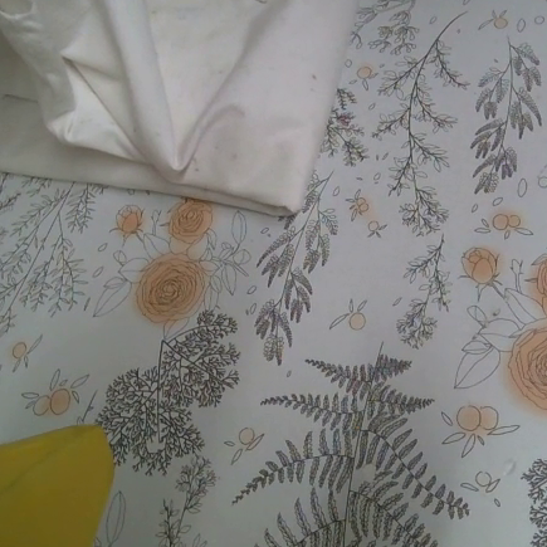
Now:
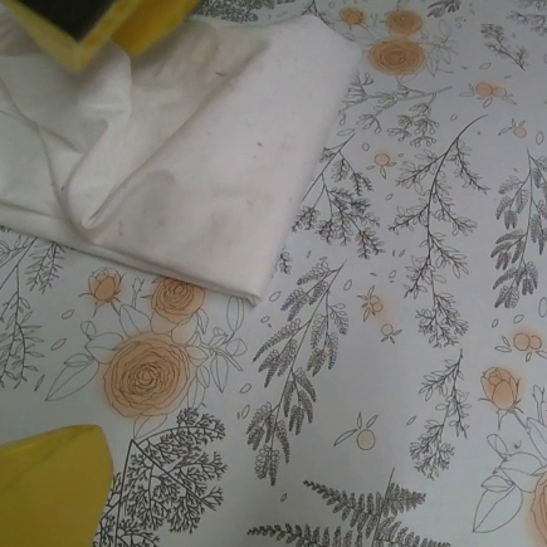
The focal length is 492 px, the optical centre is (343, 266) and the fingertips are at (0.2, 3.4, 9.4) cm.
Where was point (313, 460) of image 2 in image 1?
[312, 342]
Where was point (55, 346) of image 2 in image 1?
[96, 274]
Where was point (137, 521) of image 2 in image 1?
[173, 401]
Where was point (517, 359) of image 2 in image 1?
[496, 237]
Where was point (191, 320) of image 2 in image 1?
[202, 239]
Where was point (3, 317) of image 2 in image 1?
[53, 256]
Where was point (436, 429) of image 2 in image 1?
[420, 306]
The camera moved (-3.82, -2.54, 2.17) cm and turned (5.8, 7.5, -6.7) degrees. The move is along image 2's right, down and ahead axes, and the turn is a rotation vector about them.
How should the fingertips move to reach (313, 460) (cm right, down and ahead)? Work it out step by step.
Match in image 1: (312, 342)
Lens distortion: small
With the camera's turn undone = (312, 342) rotated by (-5.8, -7.5, 6.7) degrees = (233, 388)
Disparity in x = 233 - 313 = -80 px
Pixels from centre = 233 - 343 = -110 px
Depth = (focal length × move right - pixels from centre × move ahead) / disparity = (492 × (-3.82) - (-110) × 2.17) / (-80) = (-1879.44 - (-238.7)) / (-80) = -1640.74 / (-80) = 20.5 cm
Right of the camera = (x - centre x) × depth / focal length = (313 - 343) × 20.5 / 492 = -1.2 cm
Down from the camera = (y - centre y) × depth / focal length = (460 - 266) × 20.5 / 492 = 8.1 cm
From the fingertips = (right, down, depth) - fingertips = (-1.2, 8.1, 20.5) - (0.2, 3.4, 9.4) = (-1.4, 4.7, 11.1) cm
Would the fingertips close on that exact spot? no
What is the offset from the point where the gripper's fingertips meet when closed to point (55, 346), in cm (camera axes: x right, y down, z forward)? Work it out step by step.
Match in image 1: (96, 274)
Lens distortion: small
With the camera's turn undone = (96, 274) rotated by (-5.8, -7.5, 6.7) degrees = (6, 291)
Disparity in y = 291 - 346 = -55 px
Pixels from centre = 291 - 266 = 25 px
Depth = (focal length × move down - pixels from centre × move ahead) / disparity = (492 × (-2.54) - 25 × 2.17) / (-55) = (-1249.68 - 54.25) / (-55) = -1303.93 / (-55) = 23.7 cm
Right of the camera ≈ -14.1 cm
Down from the camera ≈ 3.9 cm
From the fingertips = (right, down, depth) - fingertips = (-14.1, 3.9, 23.7) - (0.2, 3.4, 9.4) = (-14.3, 0.5, 14.3) cm
Would the fingertips close on that exact spot? no
